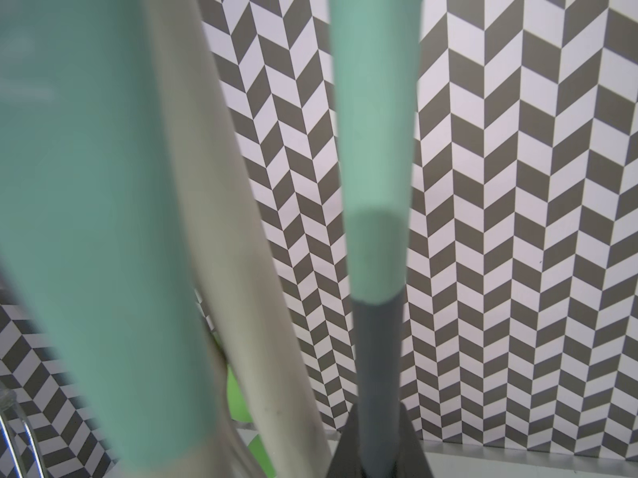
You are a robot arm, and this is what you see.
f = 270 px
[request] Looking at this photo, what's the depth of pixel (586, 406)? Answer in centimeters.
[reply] roughly 24.4 cm
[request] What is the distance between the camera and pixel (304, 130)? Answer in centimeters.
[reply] roughly 26.5 cm
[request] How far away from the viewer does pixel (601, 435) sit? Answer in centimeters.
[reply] roughly 24.7 cm
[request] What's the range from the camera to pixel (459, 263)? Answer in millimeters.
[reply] roughly 253 mm
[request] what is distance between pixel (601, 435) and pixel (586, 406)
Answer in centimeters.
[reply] roughly 4.6 cm
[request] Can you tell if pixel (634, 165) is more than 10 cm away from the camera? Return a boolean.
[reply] true
